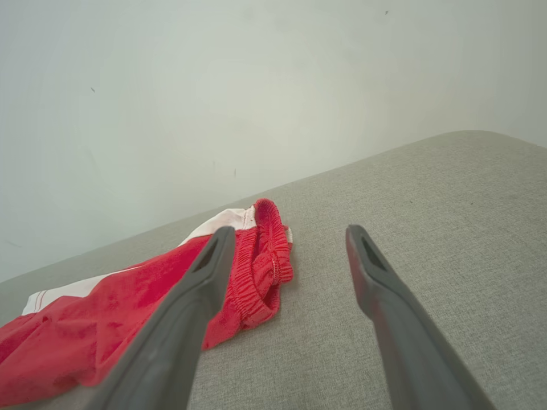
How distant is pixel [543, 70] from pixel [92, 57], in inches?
about 33 inches
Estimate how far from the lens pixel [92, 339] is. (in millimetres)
about 220 millimetres
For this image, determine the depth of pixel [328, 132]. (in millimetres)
about 554 millimetres
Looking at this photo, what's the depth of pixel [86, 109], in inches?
about 21 inches
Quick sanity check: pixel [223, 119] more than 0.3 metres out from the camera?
yep
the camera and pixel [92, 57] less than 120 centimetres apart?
yep
